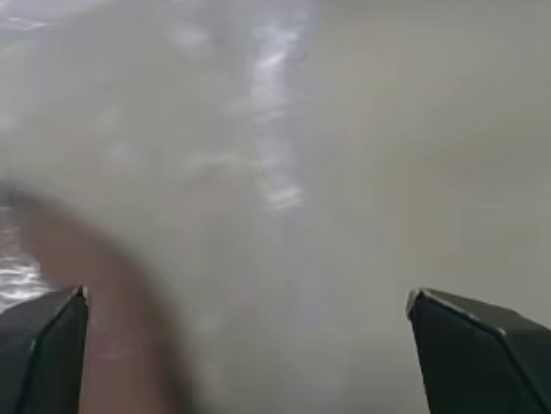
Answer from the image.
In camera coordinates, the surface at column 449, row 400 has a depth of 91 mm.
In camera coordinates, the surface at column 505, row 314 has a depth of 87 mm.
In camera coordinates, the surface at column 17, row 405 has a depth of 65 mm.
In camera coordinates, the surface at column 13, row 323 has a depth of 80 mm.
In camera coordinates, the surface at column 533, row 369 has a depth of 75 mm.
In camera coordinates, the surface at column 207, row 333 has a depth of 125 mm.
